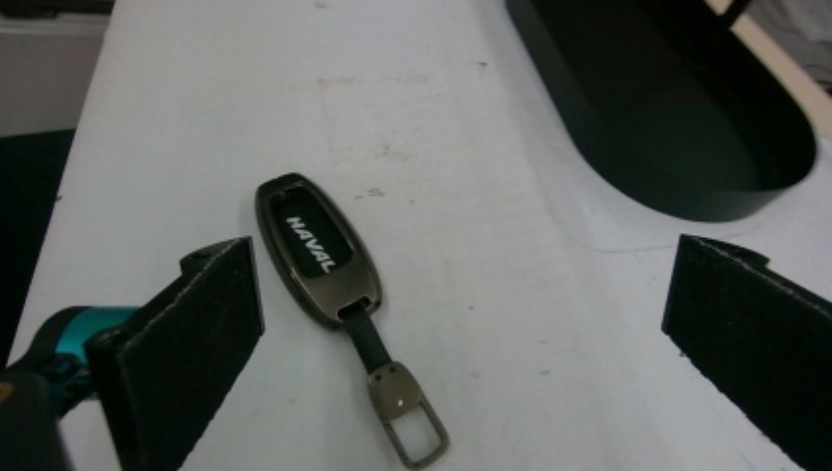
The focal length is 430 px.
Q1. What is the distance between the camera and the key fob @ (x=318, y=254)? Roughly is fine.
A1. About 20 centimeters.

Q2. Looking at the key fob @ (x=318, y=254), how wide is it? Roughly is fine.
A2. About 4 centimeters.

